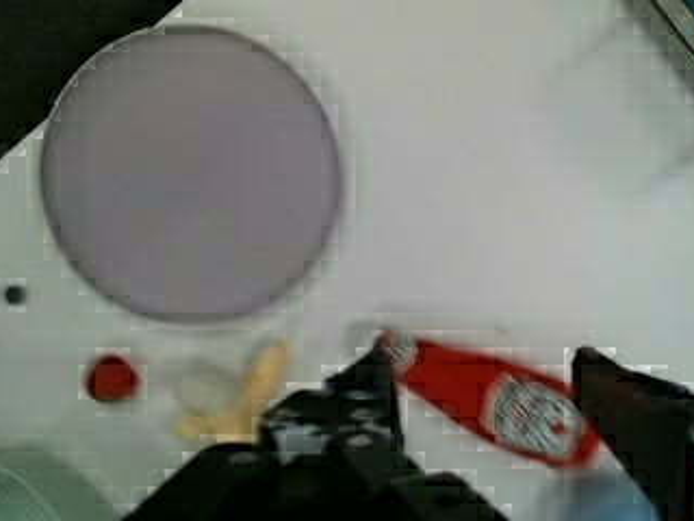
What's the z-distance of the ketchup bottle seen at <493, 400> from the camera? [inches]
22.3 in
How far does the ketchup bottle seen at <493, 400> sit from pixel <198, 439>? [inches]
10.1 in
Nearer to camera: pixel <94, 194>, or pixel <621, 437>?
Pixel <621, 437>
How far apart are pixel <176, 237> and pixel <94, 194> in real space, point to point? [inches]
2.9 in
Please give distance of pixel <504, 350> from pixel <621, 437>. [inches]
17.8 in
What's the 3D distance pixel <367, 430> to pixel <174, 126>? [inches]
18.5 in
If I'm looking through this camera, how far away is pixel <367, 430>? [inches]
4.5 in
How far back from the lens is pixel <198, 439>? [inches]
23.1 in
